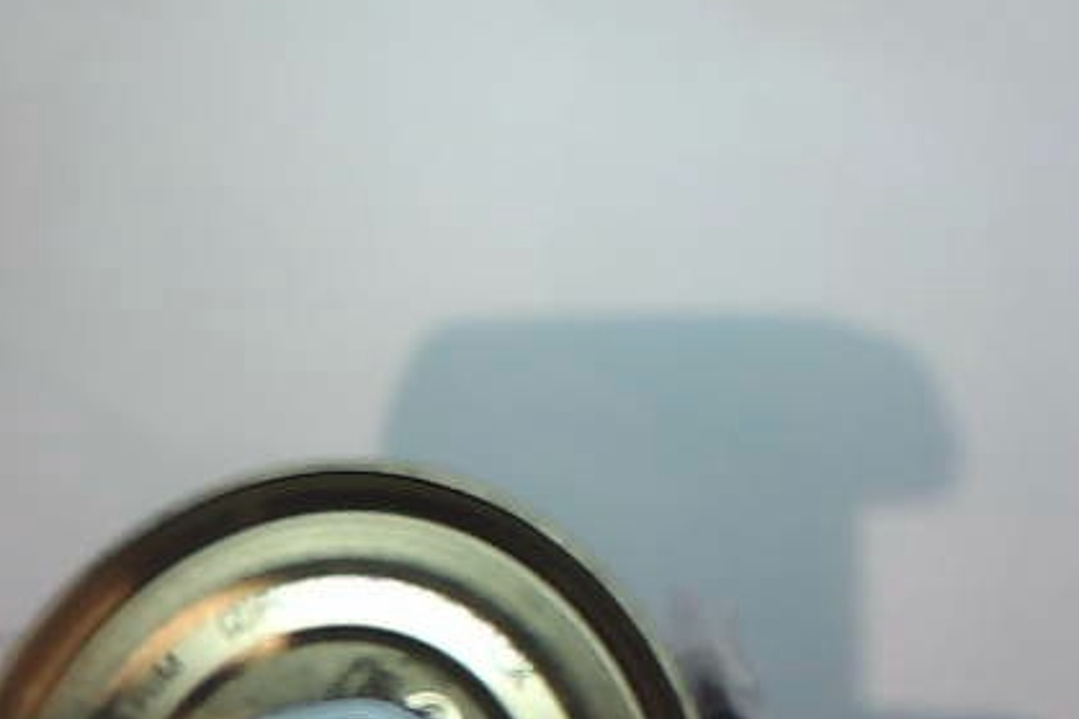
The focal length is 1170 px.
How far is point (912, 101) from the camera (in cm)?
19.8
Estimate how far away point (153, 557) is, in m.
0.089
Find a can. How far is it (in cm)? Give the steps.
Pixel: (333, 653)
Edges: (11, 655), (660, 655)
Span in pixels = 660 - 11 = 649 px
Physical span ~ 5.0 cm
Distance from the camera = focal length * physical span / span in pixels = 1170 * 5.0 / 649 = 9.0 cm
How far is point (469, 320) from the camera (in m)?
0.198
